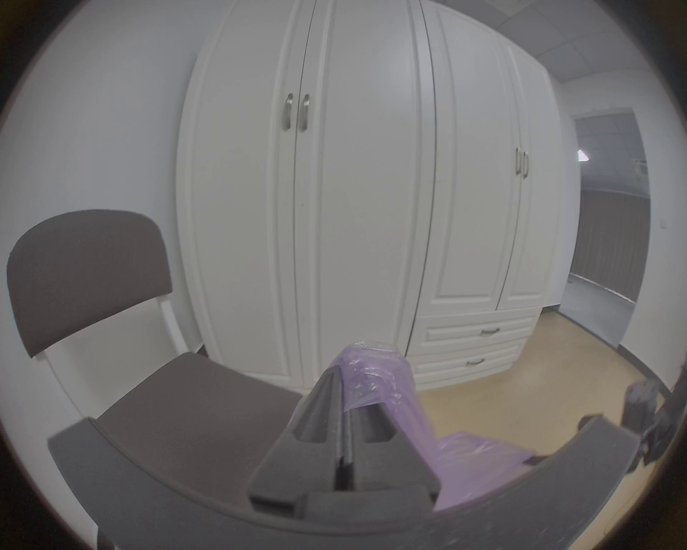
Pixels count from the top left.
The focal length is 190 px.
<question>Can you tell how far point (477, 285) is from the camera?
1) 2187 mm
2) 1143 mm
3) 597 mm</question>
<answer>3</answer>
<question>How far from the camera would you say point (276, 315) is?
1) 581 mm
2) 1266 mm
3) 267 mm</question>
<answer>1</answer>
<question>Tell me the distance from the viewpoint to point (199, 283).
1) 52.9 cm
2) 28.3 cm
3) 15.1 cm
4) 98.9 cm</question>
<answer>1</answer>
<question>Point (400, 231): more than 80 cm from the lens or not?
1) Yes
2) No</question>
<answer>2</answer>
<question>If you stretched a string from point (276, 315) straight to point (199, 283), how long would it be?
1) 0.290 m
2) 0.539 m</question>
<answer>1</answer>
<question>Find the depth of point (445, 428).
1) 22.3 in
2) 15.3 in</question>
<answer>1</answer>
